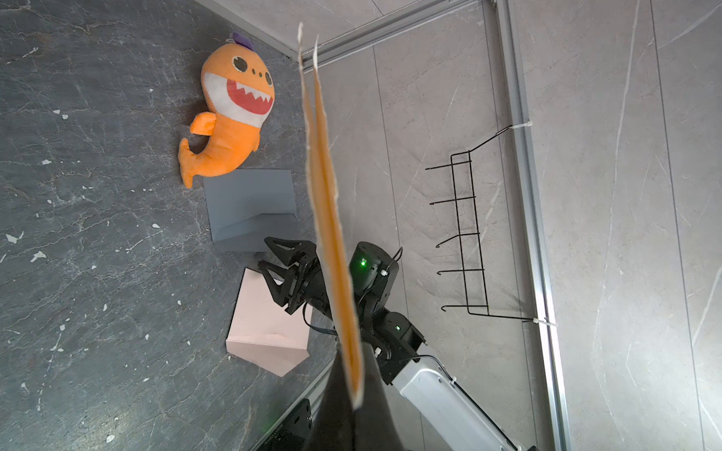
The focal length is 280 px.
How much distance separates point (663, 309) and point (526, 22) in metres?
0.56

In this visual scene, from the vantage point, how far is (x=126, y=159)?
344mm

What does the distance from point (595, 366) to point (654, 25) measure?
0.59m

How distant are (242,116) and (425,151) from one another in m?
0.42

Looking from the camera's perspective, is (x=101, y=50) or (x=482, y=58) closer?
(x=101, y=50)

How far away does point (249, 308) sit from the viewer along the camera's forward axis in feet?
1.66

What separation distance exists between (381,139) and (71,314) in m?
0.63

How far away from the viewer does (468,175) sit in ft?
2.09

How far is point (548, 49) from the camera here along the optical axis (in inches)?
21.32

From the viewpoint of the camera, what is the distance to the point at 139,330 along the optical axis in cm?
35.2

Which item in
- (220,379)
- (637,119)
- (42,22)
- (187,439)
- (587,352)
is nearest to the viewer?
(42,22)

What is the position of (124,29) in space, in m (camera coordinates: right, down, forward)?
(-0.314, -0.243, 0.347)

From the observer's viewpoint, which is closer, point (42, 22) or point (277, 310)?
point (42, 22)

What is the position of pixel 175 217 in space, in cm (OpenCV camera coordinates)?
(-26.8, -1.2, 39.8)

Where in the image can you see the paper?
(326,203)

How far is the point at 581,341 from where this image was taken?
23.23 inches

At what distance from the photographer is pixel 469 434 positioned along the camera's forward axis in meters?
0.37

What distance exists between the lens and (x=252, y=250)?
522mm
